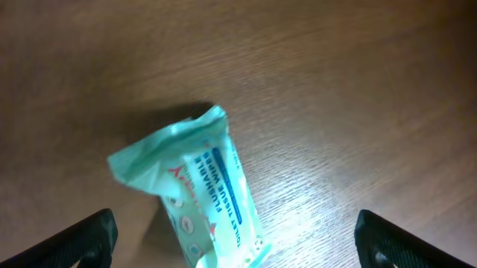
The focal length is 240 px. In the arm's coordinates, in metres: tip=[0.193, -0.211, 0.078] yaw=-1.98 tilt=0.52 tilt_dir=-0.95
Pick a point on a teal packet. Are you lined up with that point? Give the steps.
Teal packet: at (181, 164)
Going straight down, the gripper lands at: (216, 198)
Offset right in the picture ≈ -0.019 m
Offset up in the picture ≈ 0.019 m
Picture right, in the arm's axes = (cos(yaw), sin(yaw)) = (cos(-1.98), sin(-1.98)) = (-0.398, -0.917)
Picture up, in the arm's axes = (-sin(yaw), cos(yaw)) = (0.917, -0.398)
Move = offset right · picture right + offset up · picture up = -0.019 · (-0.398, -0.917) + 0.019 · (0.917, -0.398) = (0.025, 0.010) m
Goal = tip + move = (0.193, -0.211) + (0.025, 0.010) = (0.218, -0.201) m
Distance to move = √(0.025² + 0.010²) = 0.027 m
Lined up (within 0.02 m)? 0.027 ≥ 0.02, so no
